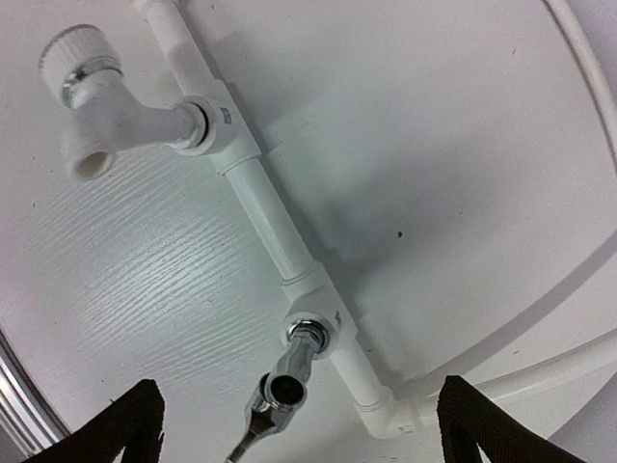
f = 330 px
- silver faucet in view: True
